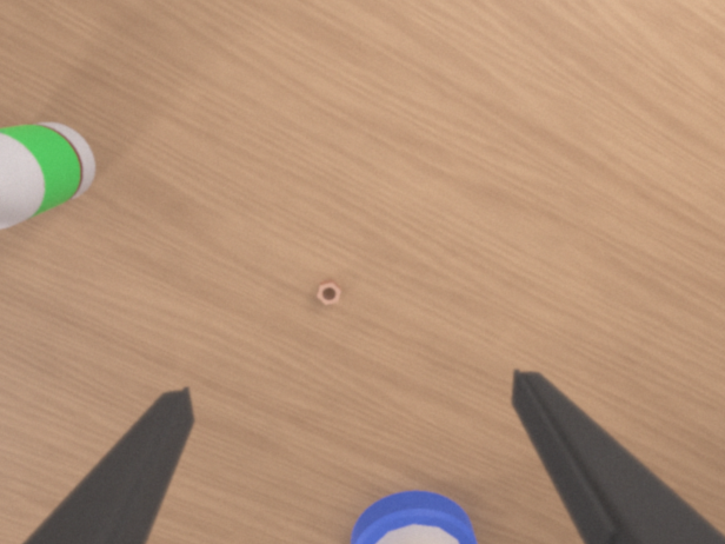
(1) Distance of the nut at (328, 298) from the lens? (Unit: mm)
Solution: The range from the camera to the nut at (328, 298) is 327 millimeters.
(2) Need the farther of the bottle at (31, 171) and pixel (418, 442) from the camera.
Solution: Of the bottle at (31, 171) and pixel (418, 442), the one with the larger depth is pixel (418, 442).
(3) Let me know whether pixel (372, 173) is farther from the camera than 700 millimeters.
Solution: no
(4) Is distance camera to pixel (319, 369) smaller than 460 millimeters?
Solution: yes
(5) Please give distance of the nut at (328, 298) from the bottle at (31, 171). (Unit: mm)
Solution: As the crow flies, the nut at (328, 298) to the bottle at (31, 171) is 166 millimeters.
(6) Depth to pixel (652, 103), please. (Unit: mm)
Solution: Pixel (652, 103) is at a depth of 299 millimeters.
